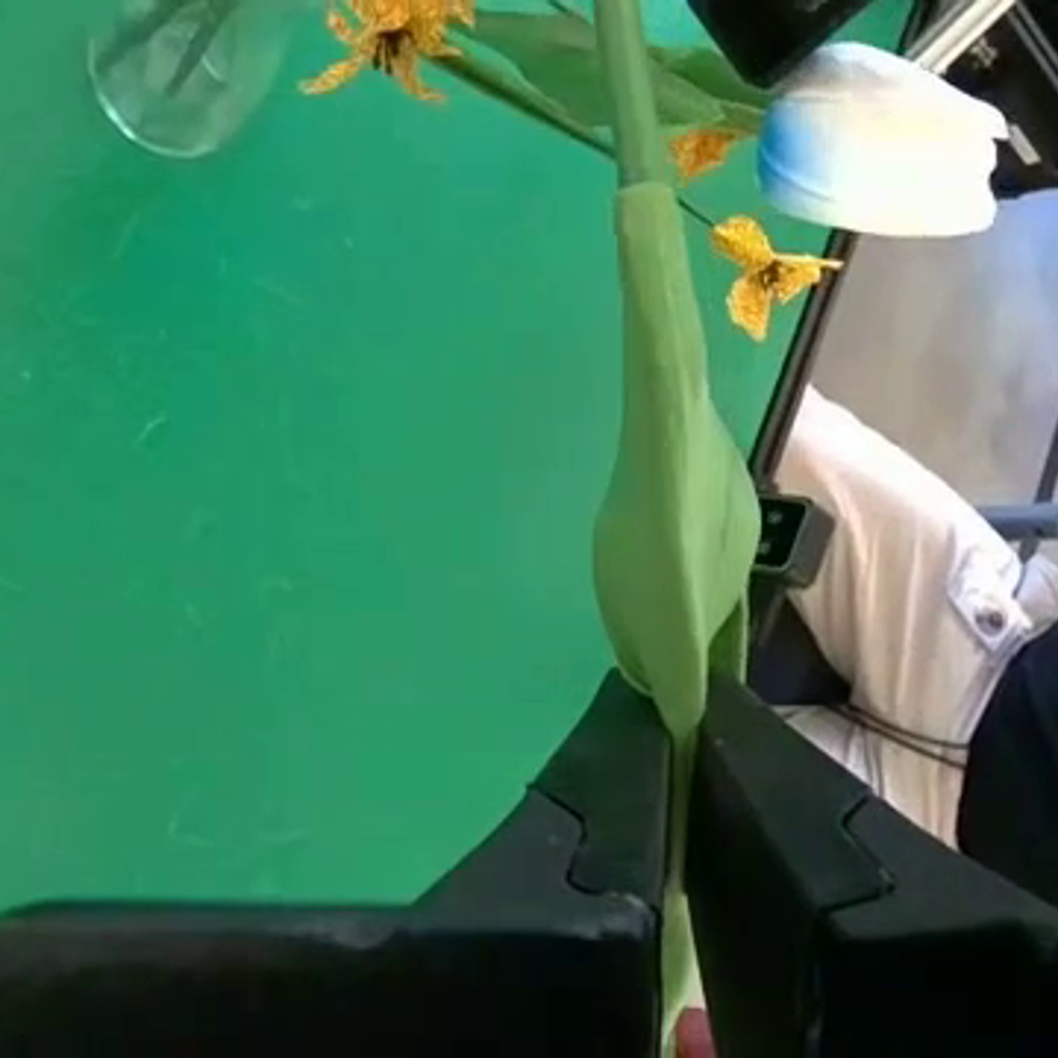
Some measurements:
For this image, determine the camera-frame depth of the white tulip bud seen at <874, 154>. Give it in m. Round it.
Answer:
roughly 0.17 m
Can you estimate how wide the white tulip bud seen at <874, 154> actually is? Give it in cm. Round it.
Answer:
roughly 3 cm
